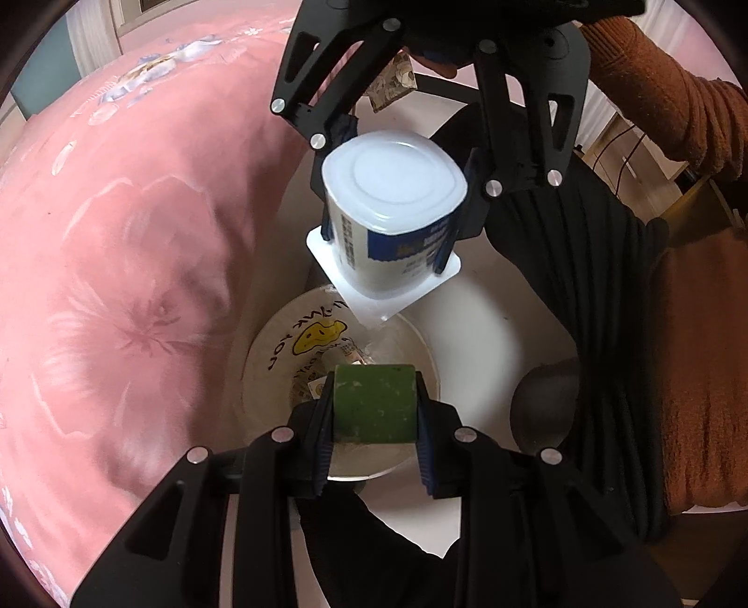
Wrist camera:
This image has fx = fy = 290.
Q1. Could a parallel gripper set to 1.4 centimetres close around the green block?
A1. No

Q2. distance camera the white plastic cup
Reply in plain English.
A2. Estimated at 8.4 centimetres.

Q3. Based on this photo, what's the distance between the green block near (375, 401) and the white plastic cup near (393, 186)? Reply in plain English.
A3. I get 7.1 centimetres.

